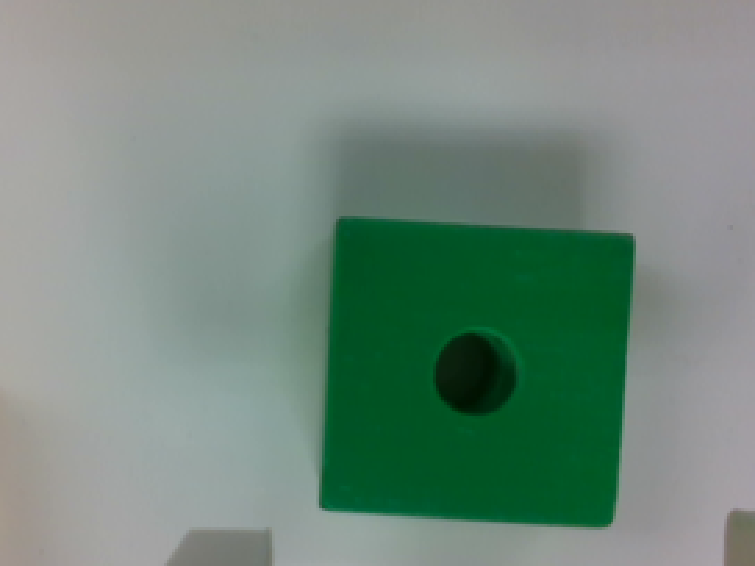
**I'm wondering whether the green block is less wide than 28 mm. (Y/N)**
N

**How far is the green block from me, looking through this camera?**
188 mm, roughly.

